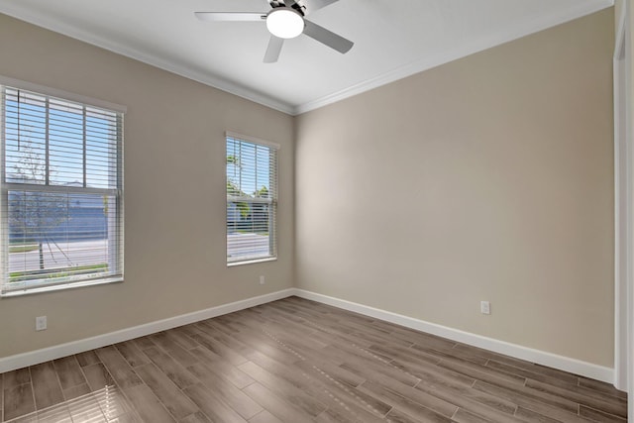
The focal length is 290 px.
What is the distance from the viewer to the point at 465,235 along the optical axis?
113 inches

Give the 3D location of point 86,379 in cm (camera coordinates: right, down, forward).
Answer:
(-174, 127, 221)

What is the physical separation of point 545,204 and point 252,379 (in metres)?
2.76

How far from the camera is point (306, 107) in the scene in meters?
4.41

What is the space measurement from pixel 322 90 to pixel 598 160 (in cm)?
295

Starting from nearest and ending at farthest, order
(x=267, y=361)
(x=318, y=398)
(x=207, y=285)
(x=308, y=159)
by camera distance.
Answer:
(x=318, y=398) < (x=267, y=361) < (x=207, y=285) < (x=308, y=159)

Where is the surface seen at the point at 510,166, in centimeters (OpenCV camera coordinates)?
(174, -40, 262)

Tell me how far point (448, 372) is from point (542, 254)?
1262mm

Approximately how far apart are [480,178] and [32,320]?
4103 millimetres

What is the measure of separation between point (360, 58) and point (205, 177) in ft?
7.29

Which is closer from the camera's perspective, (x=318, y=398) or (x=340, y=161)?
(x=318, y=398)

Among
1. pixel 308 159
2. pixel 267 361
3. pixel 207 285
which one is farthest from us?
pixel 308 159

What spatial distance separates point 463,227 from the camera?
2.90 m

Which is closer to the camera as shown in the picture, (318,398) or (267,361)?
(318,398)

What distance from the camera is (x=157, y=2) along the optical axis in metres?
2.28

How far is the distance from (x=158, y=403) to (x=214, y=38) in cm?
301

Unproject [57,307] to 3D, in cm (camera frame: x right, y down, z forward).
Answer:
(-223, 83, 251)

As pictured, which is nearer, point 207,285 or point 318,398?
point 318,398

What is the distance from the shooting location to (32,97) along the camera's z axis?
96.0 inches

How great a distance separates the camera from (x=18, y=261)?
237 centimetres

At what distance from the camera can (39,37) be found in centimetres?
246

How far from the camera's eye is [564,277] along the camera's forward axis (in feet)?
7.73

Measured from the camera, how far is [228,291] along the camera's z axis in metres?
3.75
